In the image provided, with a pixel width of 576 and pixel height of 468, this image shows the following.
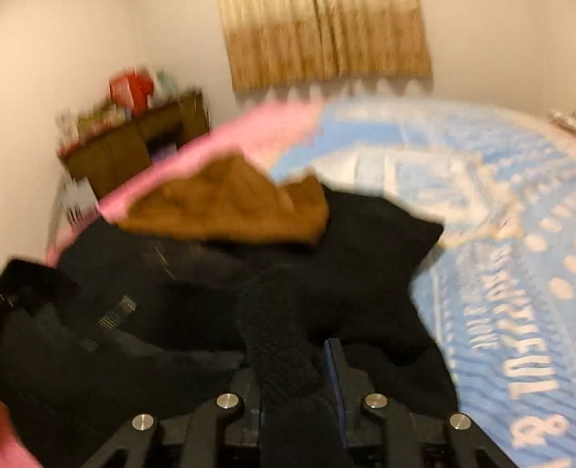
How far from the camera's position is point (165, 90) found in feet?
6.325

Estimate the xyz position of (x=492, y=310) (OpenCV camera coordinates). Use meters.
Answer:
(0.141, 0.047, 0.149)

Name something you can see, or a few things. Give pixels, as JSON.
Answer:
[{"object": "bed", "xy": [569, 280]}]

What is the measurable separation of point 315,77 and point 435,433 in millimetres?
2051

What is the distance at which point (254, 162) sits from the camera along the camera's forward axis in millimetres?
515

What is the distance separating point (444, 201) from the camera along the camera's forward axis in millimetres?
275

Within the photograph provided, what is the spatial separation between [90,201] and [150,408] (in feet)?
6.036

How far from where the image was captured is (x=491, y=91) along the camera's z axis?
1350 millimetres

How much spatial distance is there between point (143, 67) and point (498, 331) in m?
2.473

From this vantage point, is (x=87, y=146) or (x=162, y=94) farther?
(x=162, y=94)

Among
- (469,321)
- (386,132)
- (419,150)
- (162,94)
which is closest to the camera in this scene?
(469,321)

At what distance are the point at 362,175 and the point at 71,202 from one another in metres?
1.863

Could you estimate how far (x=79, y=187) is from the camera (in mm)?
1418

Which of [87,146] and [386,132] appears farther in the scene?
[87,146]

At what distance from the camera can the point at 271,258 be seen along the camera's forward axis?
0.201m

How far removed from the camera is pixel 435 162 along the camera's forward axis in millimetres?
379

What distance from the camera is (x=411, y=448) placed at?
0.048m

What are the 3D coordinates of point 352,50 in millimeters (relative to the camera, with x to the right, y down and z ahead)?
(412, -1253, 1549)
